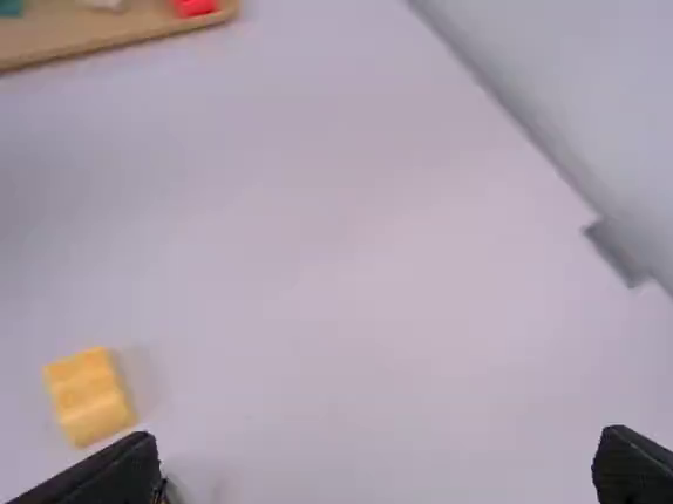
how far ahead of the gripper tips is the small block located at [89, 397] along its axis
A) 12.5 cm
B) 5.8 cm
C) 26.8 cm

A) 12.5 cm

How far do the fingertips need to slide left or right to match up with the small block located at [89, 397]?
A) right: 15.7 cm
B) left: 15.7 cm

B) left: 15.7 cm

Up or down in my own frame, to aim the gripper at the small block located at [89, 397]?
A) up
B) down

B) down

